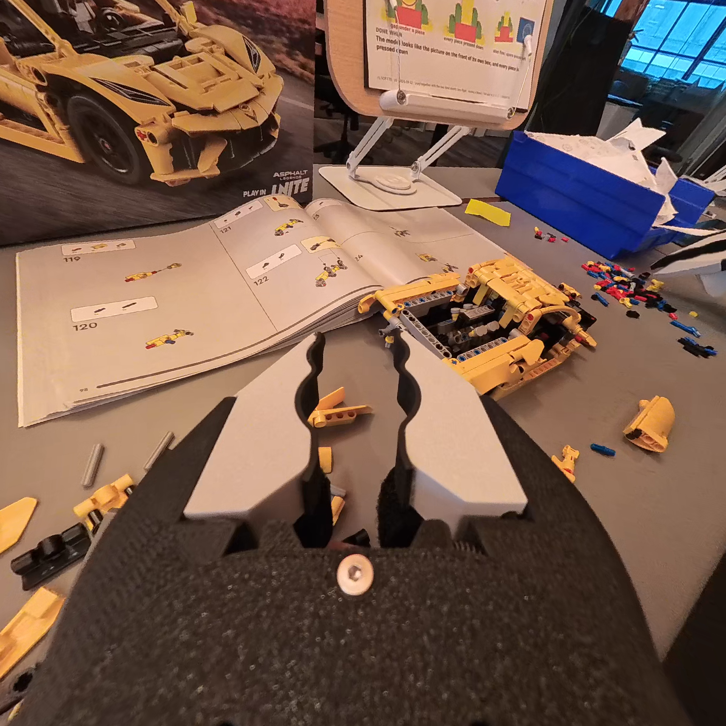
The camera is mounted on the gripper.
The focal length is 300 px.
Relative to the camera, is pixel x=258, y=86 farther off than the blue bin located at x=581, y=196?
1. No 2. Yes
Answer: 1. No
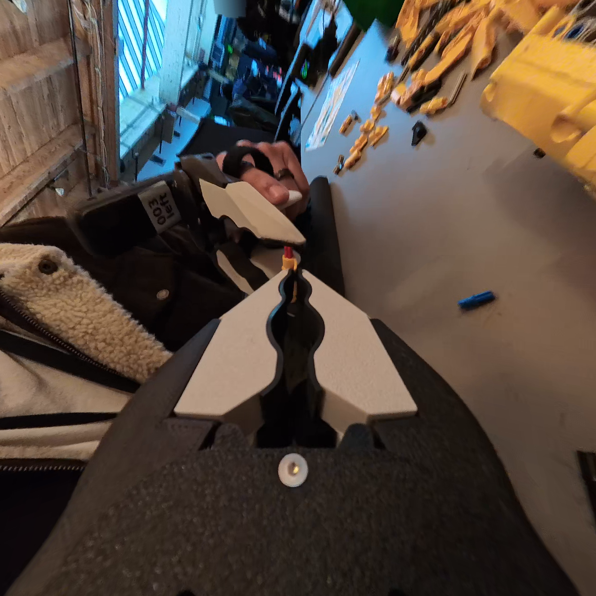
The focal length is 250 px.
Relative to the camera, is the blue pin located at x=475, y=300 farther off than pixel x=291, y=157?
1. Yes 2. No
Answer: 2. No
